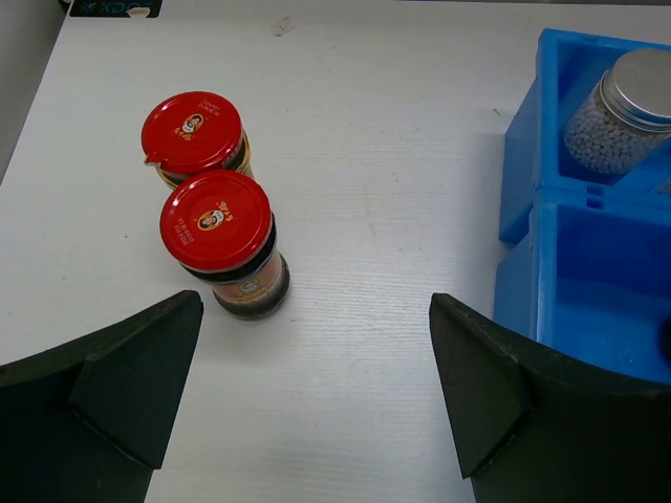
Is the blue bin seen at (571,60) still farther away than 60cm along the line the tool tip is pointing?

No.

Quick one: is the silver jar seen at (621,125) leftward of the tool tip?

No.

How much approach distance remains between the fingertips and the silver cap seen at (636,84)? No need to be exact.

16cm.

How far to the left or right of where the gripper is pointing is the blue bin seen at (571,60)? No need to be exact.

Right: 21cm.

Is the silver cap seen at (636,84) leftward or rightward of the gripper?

Right.

